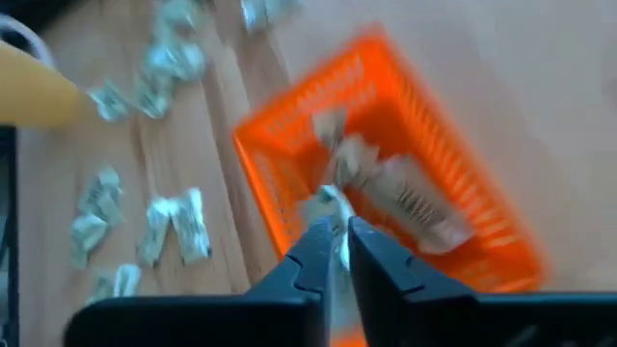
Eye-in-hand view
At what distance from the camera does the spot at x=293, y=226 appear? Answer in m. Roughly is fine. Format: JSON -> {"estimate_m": 0.20}
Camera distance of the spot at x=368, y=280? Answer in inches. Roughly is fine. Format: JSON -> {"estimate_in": 3}
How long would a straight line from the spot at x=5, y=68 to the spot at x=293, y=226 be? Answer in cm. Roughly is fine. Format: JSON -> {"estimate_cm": 35}
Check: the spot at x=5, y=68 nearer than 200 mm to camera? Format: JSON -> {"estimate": false}
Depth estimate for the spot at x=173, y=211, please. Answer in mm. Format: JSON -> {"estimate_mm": 288}
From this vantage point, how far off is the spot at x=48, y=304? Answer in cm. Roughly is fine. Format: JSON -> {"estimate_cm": 34}
